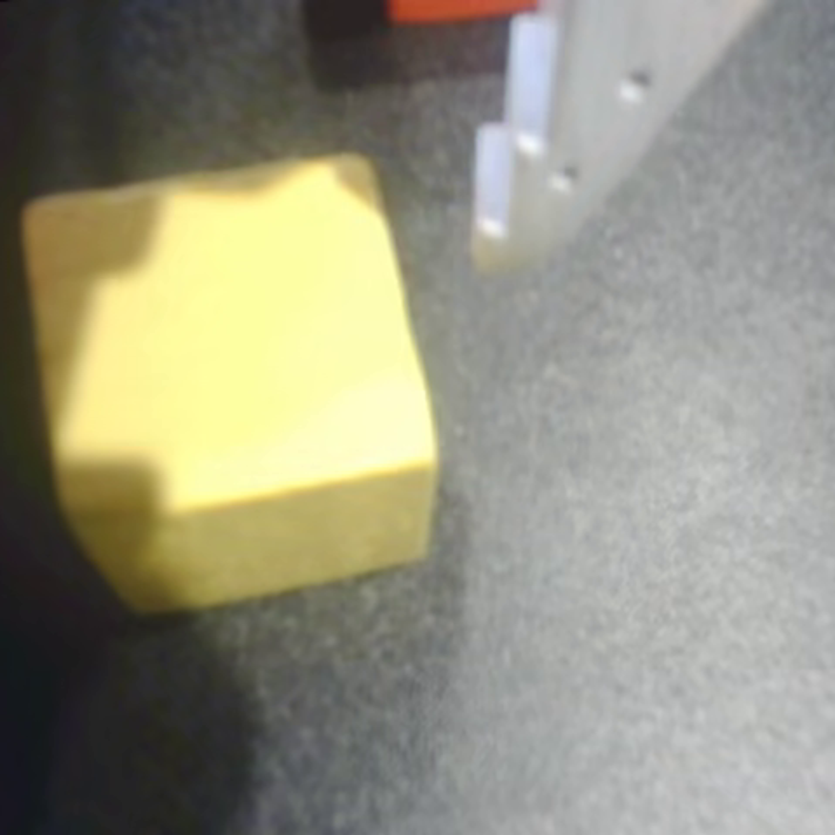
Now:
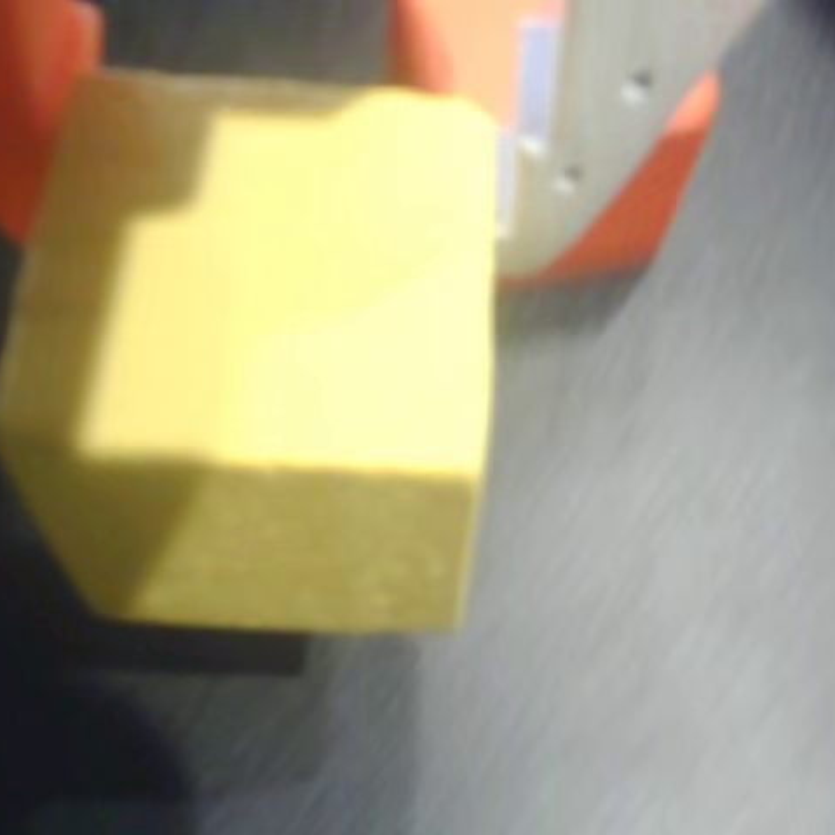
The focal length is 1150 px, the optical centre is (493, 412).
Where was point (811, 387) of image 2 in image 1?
[775, 129]
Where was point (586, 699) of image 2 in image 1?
[526, 407]
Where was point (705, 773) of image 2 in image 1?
[642, 485]
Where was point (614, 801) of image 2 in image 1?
[548, 506]
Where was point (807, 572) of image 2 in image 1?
[760, 302]
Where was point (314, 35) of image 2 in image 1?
out of view
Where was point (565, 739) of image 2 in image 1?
[502, 444]
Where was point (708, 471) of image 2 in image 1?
[664, 201]
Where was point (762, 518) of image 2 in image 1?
[716, 248]
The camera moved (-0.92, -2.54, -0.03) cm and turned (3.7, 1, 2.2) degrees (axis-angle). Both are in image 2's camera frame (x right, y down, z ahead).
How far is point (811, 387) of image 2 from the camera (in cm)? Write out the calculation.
In image 1: (775, 129)
Lens distortion: small
Without the rotation = (775, 129) rotated by (-3.7, -1, -2.2) degrees = (741, 198)
Parallax in y = 198 - 387 = -189 px
Pixels from centre = 198 - 412 = -214 px
Depth = (focal length * move down - pixels from centre * move ahead) / parallax = (1150 * (-2.54) - (-214) * (-0.03)) / (-189) = (-2921 - 6.42) / (-189) = -2927.42 / (-189) = 15.5 cm
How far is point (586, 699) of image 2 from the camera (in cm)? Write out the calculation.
In image 1: (526, 407)
Lens distortion: small
Without the rotation = (526, 407) rotated by (-3.7, -1, -2.2) degrees = (507, 480)
Parallax in y = 480 - 699 = -219 px
Pixels from centre = 480 - 412 = 68 px
Depth = (focal length * move down - pixels from centre * move ahead) / parallax = (1150 * (-2.54) - 68 * (-0.03)) / (-219) = (-2921 - (-2.04)) / (-219) = -2918.96 / (-219) = 13.3 cm
